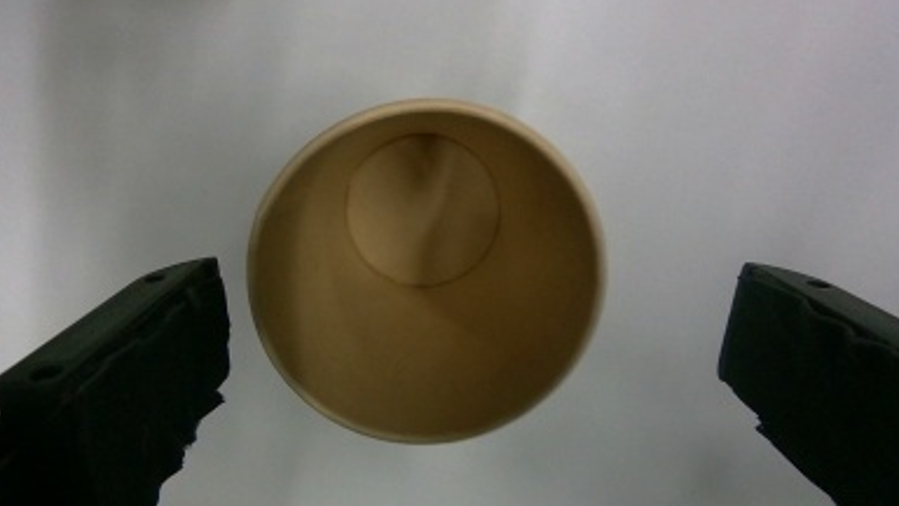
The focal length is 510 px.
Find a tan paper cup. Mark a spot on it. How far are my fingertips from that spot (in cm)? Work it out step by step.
Where the fingertips would meet: at (472, 289), depth ≈ 11.2 cm
Tan paper cup: at (427, 254), depth ≈ 18.0 cm
Forward = object depth − fingertip depth = 18.0 − 11.2 = 6.8 cm
Right of the fingertips ≈ -0.9 cm
Down from the fingertips ≈ -0.8 cm
Distance = √(forward² + right² + down²) = √(6.8² + (-0.9)² + (-0.8)²) = 6.9 cm
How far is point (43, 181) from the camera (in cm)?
17.4
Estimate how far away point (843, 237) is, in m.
0.19
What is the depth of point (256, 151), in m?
0.17
